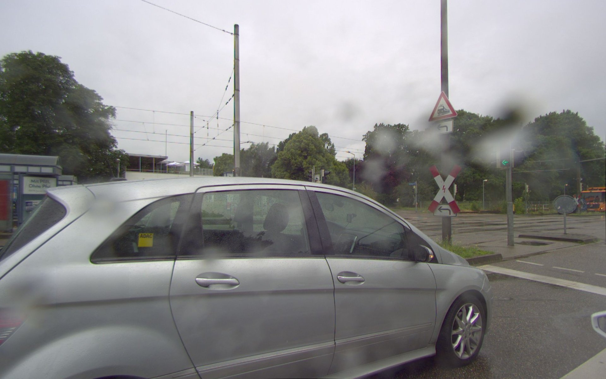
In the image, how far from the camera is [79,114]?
3885 cm

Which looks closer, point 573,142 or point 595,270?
point 595,270

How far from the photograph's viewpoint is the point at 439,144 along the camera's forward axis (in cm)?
5560

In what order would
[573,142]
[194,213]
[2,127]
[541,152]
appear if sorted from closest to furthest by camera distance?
[194,213]
[2,127]
[541,152]
[573,142]

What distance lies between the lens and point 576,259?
7203 mm

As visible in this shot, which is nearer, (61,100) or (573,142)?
(61,100)

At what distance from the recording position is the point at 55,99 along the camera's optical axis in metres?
36.4

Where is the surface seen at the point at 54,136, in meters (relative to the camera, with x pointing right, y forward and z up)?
(-30.26, 37.43, 6.40)

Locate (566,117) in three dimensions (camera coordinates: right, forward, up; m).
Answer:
(59.75, 71.16, 16.30)

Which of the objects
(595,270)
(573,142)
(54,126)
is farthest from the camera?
(573,142)

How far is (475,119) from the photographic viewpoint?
8.04 m

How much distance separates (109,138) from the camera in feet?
141

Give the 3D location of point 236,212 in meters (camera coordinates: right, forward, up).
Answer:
(-0.44, 1.98, -0.13)

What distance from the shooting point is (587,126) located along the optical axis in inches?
2767

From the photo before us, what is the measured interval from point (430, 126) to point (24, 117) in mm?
44153

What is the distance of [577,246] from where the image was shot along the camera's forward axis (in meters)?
8.94

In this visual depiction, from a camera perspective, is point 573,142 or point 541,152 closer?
point 541,152

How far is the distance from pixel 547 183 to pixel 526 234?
65.9 metres

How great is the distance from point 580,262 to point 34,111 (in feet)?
156

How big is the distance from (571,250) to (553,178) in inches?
2995

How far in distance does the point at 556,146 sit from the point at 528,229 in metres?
75.2

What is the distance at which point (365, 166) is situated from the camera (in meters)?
57.7

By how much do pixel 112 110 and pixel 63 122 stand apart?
14911mm
